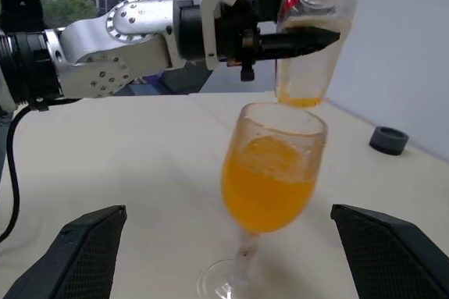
Measured across, the little orange liquid at pixel (265,193) comes to 6 cm.
As the crow flies, the little orange liquid at pixel (265,193) to the bottle at pixel (328,13) is 16 cm.
Of the little orange liquid at pixel (265,193) and the bottle, the more remote from the camera is the bottle.
